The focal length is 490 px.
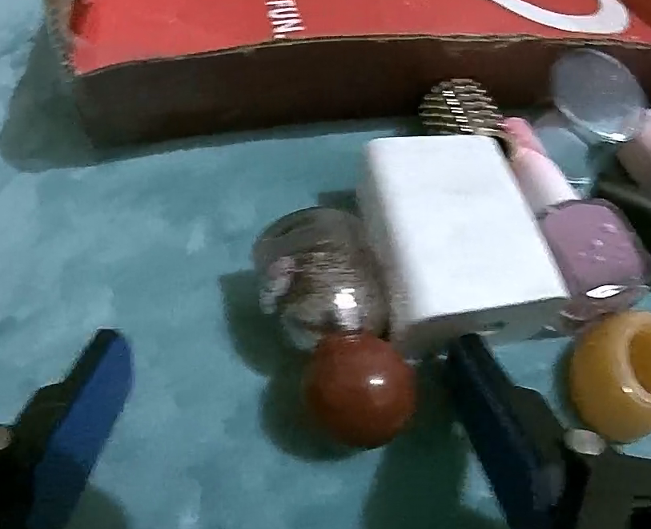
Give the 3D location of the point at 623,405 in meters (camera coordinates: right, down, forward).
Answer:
(0.076, 0.038, 0.106)

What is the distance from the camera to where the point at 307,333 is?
11.2 cm

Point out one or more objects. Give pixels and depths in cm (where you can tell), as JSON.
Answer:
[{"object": "amber ring", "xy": [630, 374]}, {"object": "white charger", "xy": [459, 233], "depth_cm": 12.2}, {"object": "dark red ball", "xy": [359, 389], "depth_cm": 9.9}, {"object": "mirror", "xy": [595, 86]}, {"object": "purple nail polish bottle", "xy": [595, 248], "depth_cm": 12.8}, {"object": "clear ball", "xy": [318, 274]}]

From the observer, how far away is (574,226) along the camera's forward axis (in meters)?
0.132

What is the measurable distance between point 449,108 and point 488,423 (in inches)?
4.15

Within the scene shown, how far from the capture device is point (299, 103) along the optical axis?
0.162m

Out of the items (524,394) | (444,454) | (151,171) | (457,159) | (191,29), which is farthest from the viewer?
(191,29)

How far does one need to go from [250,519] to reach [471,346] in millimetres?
64

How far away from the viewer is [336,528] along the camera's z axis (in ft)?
0.336

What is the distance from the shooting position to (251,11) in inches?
8.39

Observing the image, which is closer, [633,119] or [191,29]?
[633,119]

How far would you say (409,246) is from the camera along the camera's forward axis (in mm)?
119

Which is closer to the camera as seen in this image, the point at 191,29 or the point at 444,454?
the point at 444,454

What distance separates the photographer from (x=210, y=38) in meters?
0.191

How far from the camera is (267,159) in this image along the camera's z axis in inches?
6.40

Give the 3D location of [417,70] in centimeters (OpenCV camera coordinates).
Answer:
(3.2, -6.3, 15.4)

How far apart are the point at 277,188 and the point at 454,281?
6.8 cm

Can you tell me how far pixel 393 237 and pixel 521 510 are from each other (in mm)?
72
